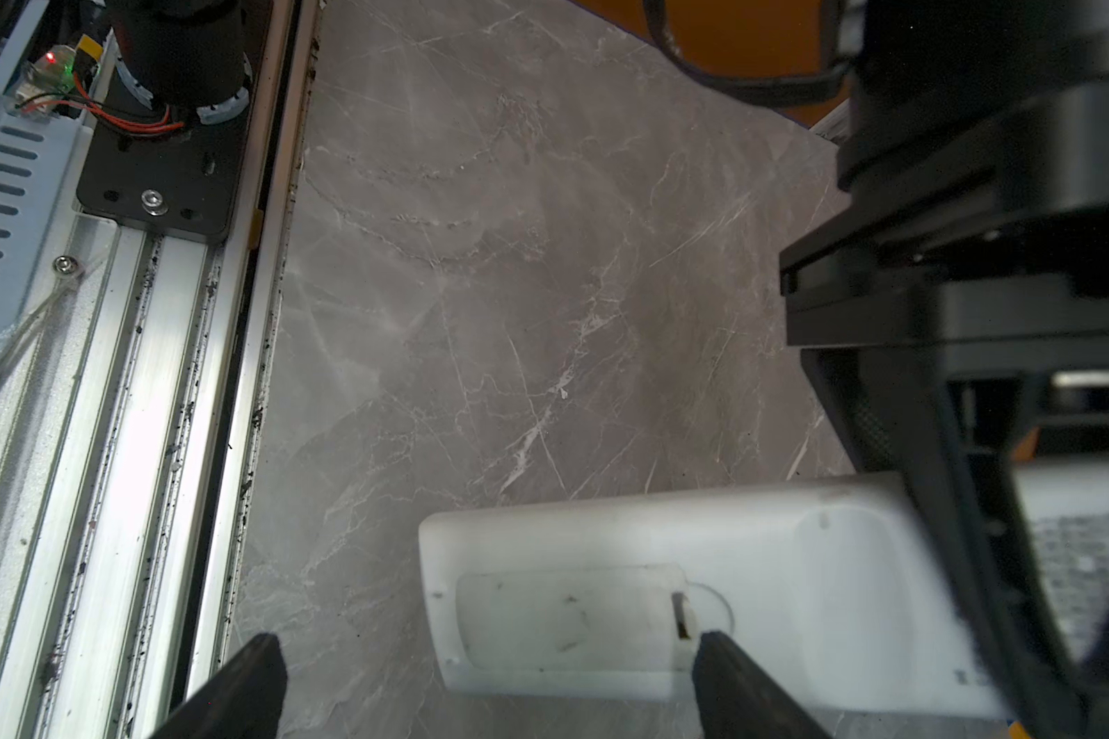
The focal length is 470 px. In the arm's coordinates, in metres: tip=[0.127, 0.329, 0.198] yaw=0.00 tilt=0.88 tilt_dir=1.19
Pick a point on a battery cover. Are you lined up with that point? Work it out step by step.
Battery cover: at (567, 619)
Where the gripper would land if lowered straight down: (433, 631)
Gap right in the image ≈ 0.027 m
Gap up in the image ≈ 0.004 m
Image right, in the arm's axes = (cos(yaw), sin(yaw)) = (cos(0.00), sin(0.00)) = (1.000, 0.000)
Image up, in the arm's axes = (-sin(yaw), cos(yaw)) = (0.000, 1.000)
Move = gap right × image right + gap up × image up = 0.027 × (1.000, 0.000) + 0.004 × (0.000, 1.000) = (0.027, 0.004) m
Goal = tip + move = (0.127, 0.329) + (0.027, 0.004) = (0.154, 0.333) m
Distance to move = √(0.027² + 0.004²) = 0.027 m
Lined up (within 0.02 m)? 0.027 ≥ 0.02, so no
